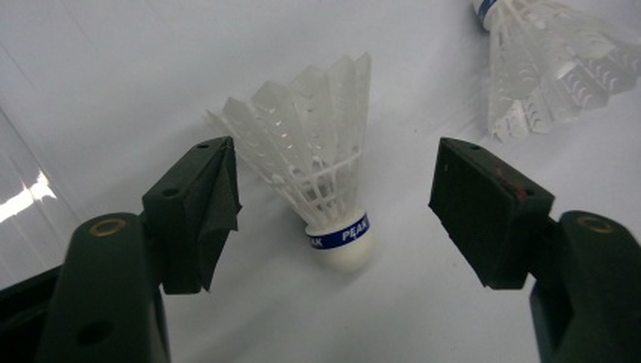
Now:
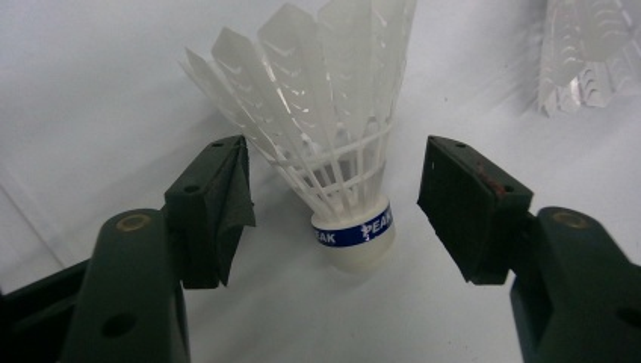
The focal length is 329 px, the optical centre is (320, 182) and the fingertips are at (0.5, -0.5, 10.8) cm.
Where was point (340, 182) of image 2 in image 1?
[321, 198]
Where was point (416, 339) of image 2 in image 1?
[401, 331]
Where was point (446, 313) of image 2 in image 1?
[427, 308]
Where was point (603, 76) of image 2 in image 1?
[544, 108]
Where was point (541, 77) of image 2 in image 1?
[489, 111]
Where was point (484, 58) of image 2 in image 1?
[444, 97]
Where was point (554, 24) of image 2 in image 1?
[494, 70]
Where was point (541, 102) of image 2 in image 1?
[492, 130]
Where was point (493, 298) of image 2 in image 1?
[468, 295]
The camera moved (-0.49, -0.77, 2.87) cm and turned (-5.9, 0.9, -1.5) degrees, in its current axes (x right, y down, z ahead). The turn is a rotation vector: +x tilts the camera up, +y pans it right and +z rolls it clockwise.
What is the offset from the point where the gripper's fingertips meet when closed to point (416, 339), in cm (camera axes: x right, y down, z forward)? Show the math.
Match in image 1: (401, 331)
Lens distortion: small
Corrected for the turn = (401, 331) rotated by (5.9, -0.9, 1.5) degrees = (389, 293)
Parallax in y = 293 - 339 = -46 px
Pixels from centre = 293 - 182 = 111 px
Depth = (focal length × move down - pixels from centre × move ahead) / parallax = (329 × (-0.77) - 111 × 2.87) / (-46) = (-253.33 - 318.57) / (-46) = -571.9 / (-46) = 12.4 cm
Right of the camera = (x - centre x) × depth / focal length = (416 - 320) × 12.4 / 329 = 3.6 cm
Down from the camera = (y - centre y) × depth / focal length = (339 - 182) × 12.4 / 329 = 5.9 cm
Offset = (right, down, depth) - fingertips = (3.6, 5.9, 12.4) - (0.5, -0.5, 10.8) = (3.1, 6.4, 1.6) cm
Between the fingers? no
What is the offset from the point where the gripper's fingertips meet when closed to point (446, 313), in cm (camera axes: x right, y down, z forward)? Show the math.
Match in image 1: (427, 308)
Lens distortion: small
Corrected for the turn = (427, 308) rotated by (5.9, -0.9, 1.5) degrees = (415, 273)
Parallax in y = 273 - 313 = -40 px
Pixels from centre = 273 - 182 = 91 px
Depth = (focal length × move down - pixels from centre × move ahead) / parallax = (329 × (-0.77) - 91 × 2.87) / (-40) = (-253.33 - 261.17) / (-40) = -514.5 / (-40) = 12.9 cm
Right of the camera = (x - centre x) × depth / focal length = (446 - 320) × 12.9 / 329 = 4.9 cm
Down from the camera = (y - centre y) × depth / focal length = (313 - 182) × 12.9 / 329 = 5.1 cm
Offset = (right, down, depth) - fingertips = (4.9, 5.1, 12.9) - (0.5, -0.5, 10.8) = (4.4, 5.6, 2.1) cm
Between the fingers? no
